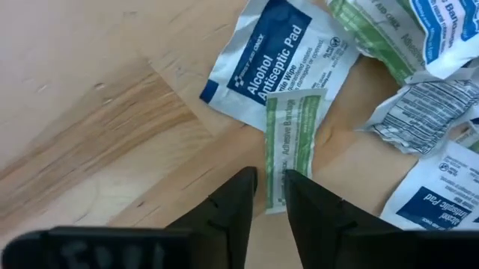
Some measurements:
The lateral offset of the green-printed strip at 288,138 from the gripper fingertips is 0.8 cm to the right.
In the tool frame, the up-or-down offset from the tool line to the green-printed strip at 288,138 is 2.2 cm up.
